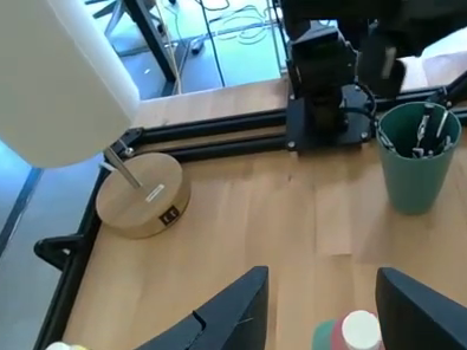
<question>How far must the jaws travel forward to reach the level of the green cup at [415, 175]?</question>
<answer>Still 30 cm.</answer>
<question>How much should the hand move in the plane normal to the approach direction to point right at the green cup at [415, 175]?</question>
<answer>It's 13 cm to the right and 4 cm down.</answer>
